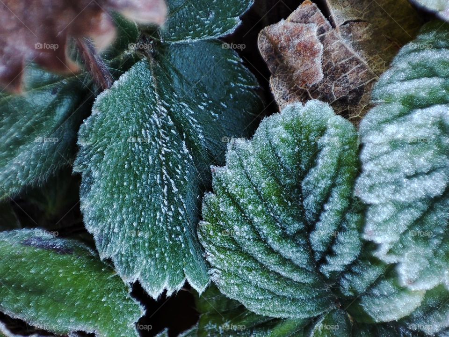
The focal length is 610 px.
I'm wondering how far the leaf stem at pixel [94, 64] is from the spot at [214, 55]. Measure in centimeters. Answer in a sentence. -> distance from the spot at [214, 55] to the leaf stem at pixel [94, 64] is roughly 2.6 centimeters
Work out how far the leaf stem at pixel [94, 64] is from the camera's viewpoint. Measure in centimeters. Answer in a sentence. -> The range from the camera to the leaf stem at pixel [94, 64] is 12.5 centimeters.
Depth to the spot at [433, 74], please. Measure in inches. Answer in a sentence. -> From the viewpoint of this photo, the spot at [433, 74] is 4.4 inches away.
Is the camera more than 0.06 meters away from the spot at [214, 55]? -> Yes
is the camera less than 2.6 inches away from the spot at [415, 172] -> No
